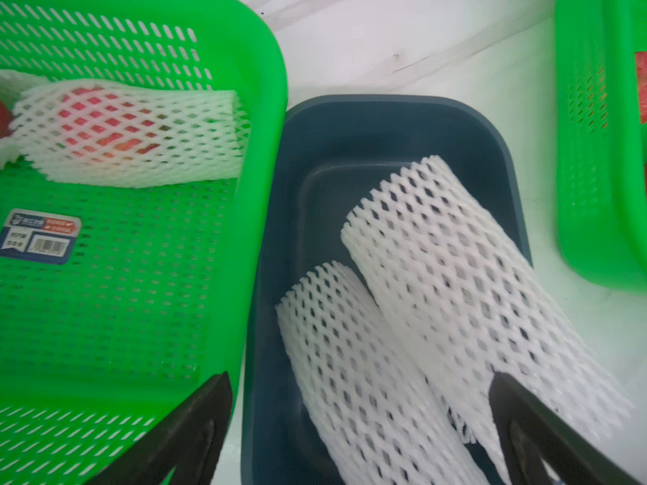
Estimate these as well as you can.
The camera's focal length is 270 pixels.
Ignoring sideways offset, the green perforated plastic basket at 104,334 is ahead of the fingertips along the gripper's axis by eight centimetres.
In the left-right direction, the green perforated plastic basket at 104,334 is displaced from the claw by eighteen centimetres to the left.
Along the tool axis, the small paper label at 48,239 sits beyond the tool tip by twelve centimetres.
